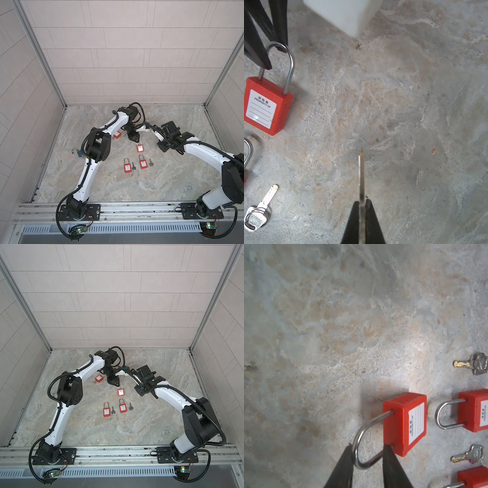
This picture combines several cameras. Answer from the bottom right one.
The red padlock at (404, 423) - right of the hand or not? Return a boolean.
true

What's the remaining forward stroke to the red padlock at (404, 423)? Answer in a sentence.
Moving straight along its axis, the tool tip reaches the level of the red padlock at (404, 423) after 0.016 metres.

